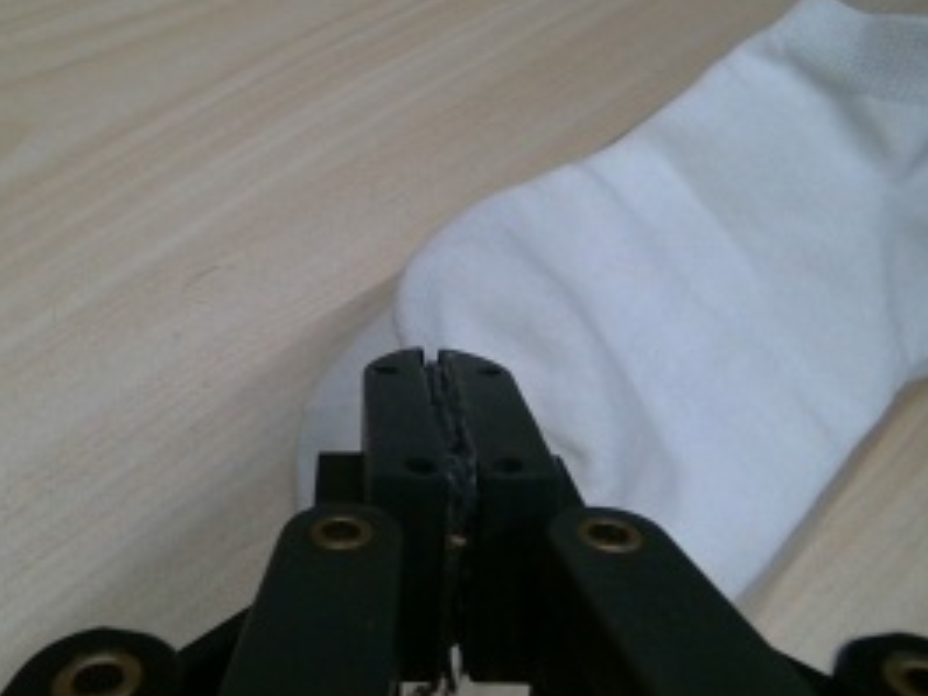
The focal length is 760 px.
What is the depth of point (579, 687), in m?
0.066
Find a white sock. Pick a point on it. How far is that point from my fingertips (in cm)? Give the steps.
Where the fingertips would meet: pixel (436, 421), depth ≈ 11.2 cm
White sock: pixel (768, 264), depth ≈ 15.9 cm
Forward = object depth − fingertip depth = 15.9 − 11.2 = 4.7 cm
Right of the fingertips ≈ 7.4 cm
Down from the fingertips ≈ -3.0 cm
Straight-line distance = √(forward² + right² + down²) = √(4.7² + 7.4² + (-3.0)²) = 9.3 cm
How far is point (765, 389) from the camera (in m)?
0.147
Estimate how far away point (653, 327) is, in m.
0.138
